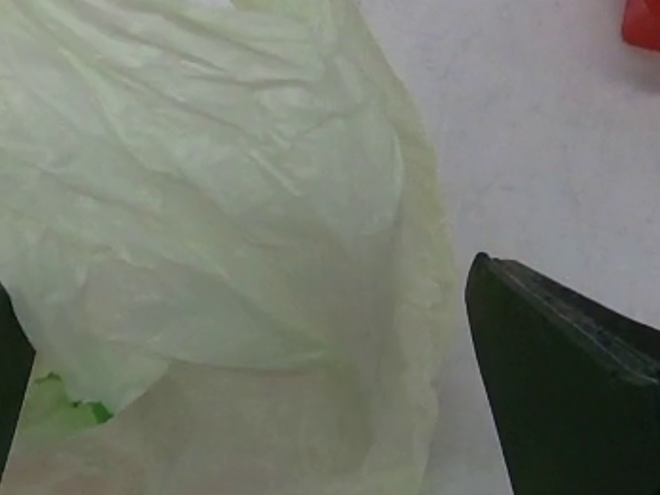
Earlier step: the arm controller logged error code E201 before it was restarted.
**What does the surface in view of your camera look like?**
It is a plain, flat surface in a pale whitish-grey.

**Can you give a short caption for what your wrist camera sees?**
Crumpled translucent plastic between gripper fingers

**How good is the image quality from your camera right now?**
The image is rather soft and low in detail, with dull, muted lighting.

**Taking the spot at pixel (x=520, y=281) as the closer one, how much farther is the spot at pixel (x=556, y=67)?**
23.9 centimetres

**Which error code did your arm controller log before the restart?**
E201

